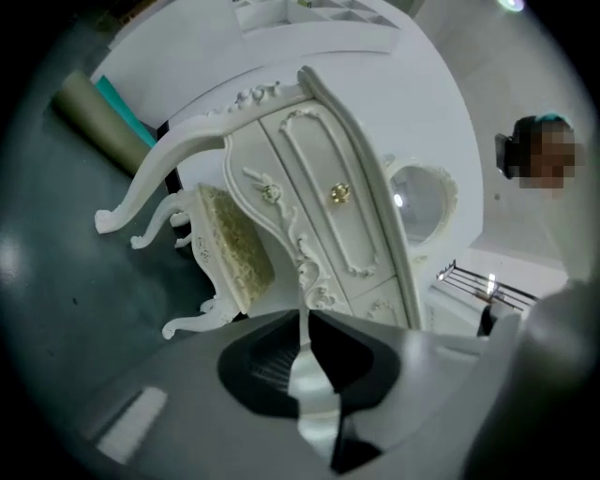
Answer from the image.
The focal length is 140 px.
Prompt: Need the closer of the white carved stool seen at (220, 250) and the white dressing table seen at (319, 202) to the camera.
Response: the white dressing table

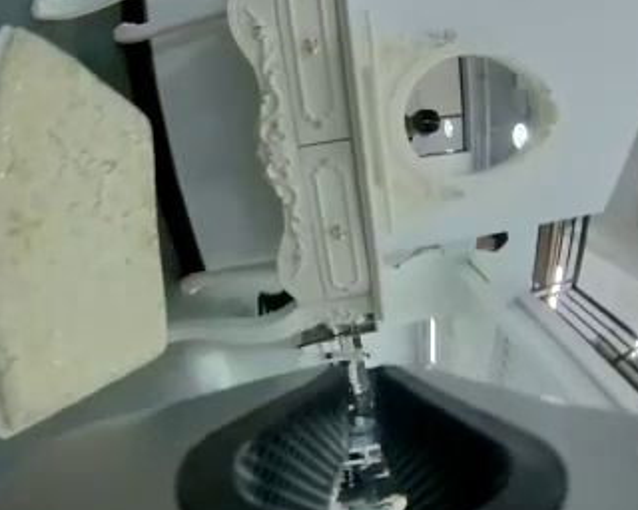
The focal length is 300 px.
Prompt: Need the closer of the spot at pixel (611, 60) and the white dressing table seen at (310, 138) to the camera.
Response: the white dressing table seen at (310, 138)

